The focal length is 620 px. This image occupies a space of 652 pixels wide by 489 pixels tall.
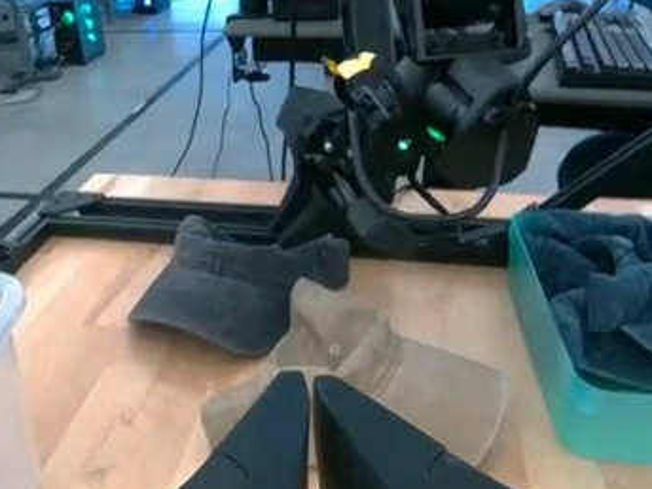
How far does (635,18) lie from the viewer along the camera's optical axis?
129.1 centimetres

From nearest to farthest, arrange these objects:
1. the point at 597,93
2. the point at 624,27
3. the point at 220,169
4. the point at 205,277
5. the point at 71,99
the point at 205,277 < the point at 597,93 < the point at 624,27 < the point at 220,169 < the point at 71,99

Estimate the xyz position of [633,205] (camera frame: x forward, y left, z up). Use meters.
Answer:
(0.768, -0.353, 0.043)

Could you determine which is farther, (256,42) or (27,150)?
(27,150)

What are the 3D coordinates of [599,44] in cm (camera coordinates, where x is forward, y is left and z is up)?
(111.0, -44.9, 33.0)

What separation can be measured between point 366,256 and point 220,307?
200mm

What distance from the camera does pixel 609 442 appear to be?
0.431 metres

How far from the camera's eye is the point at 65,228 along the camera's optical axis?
688mm

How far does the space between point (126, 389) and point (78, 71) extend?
4802 mm

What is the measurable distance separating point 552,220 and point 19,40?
4.610m

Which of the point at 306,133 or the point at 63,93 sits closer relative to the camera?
the point at 306,133

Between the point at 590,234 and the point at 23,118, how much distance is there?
389.9 centimetres

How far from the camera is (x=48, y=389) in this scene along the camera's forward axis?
0.470 meters

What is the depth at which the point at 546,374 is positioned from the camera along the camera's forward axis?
0.477 metres

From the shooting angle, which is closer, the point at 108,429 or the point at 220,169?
the point at 108,429

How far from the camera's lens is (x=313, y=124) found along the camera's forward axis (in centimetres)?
45.9

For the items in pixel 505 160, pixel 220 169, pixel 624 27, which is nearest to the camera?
pixel 505 160

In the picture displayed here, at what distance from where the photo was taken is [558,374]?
0.451 meters

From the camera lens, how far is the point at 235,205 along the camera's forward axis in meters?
0.747

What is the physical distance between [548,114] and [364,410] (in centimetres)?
102.2

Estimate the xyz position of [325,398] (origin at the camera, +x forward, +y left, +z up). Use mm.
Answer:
(95, 0, -24)

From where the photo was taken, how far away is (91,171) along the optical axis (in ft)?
9.891

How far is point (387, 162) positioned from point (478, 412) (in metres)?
0.188
